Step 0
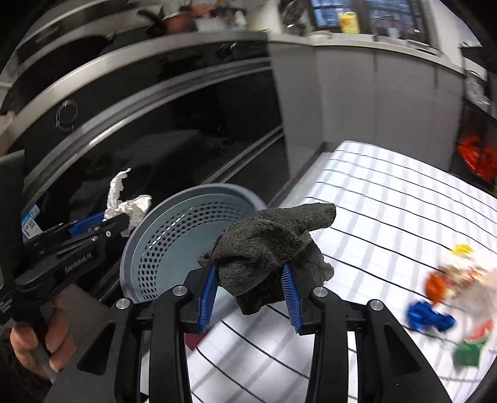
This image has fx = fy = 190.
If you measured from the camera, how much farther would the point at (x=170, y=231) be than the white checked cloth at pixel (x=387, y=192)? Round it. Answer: 11 centimeters
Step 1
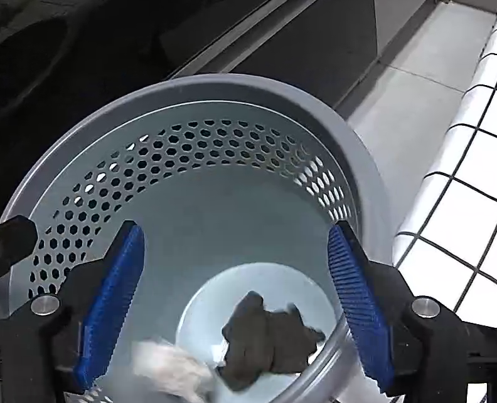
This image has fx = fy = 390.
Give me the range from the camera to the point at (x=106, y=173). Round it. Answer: 32 centimeters
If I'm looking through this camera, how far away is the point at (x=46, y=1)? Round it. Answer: 27 centimeters
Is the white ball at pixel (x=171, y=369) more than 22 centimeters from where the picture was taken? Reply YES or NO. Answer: YES
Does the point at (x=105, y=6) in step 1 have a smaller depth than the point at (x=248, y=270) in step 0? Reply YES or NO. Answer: NO
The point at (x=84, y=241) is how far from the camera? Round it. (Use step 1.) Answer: 32 centimeters
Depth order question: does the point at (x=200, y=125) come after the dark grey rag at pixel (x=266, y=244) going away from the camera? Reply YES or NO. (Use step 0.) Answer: YES
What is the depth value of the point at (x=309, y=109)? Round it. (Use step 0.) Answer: 89 centimeters
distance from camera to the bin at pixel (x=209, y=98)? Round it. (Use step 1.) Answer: 28 centimeters
